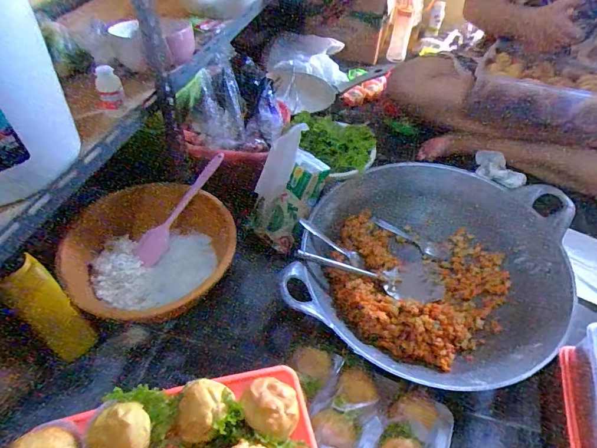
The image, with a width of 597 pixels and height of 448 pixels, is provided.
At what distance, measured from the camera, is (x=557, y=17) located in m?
0.895

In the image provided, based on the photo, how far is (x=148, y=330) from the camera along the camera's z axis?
2.004 ft

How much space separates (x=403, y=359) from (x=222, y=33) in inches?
27.24

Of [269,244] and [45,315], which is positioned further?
[269,244]

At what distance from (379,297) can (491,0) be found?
0.844 m

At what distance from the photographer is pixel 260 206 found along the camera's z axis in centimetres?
68.9

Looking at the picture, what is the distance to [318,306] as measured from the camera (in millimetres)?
589

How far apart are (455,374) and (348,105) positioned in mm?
768

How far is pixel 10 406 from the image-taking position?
52.8 cm

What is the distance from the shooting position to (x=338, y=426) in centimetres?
50.2

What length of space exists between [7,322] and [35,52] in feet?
1.033

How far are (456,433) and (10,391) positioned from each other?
629 mm

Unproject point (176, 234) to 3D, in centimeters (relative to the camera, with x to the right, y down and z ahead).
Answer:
(-23.1, 2.1, 73.0)

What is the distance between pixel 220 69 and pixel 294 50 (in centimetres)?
50.9

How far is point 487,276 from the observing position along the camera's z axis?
0.695 meters

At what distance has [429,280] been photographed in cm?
69.5

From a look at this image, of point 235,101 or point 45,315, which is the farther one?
point 235,101

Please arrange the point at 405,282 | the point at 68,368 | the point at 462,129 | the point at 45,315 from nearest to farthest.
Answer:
1. the point at 45,315
2. the point at 68,368
3. the point at 405,282
4. the point at 462,129

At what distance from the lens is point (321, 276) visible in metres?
0.650

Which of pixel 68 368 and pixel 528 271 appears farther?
pixel 528 271

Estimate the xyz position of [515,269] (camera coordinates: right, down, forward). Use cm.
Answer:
(38.2, 7.9, 67.6)

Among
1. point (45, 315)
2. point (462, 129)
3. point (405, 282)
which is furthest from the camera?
point (462, 129)

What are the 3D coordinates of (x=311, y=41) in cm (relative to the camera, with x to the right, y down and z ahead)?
(4.0, -54.4, 114.8)
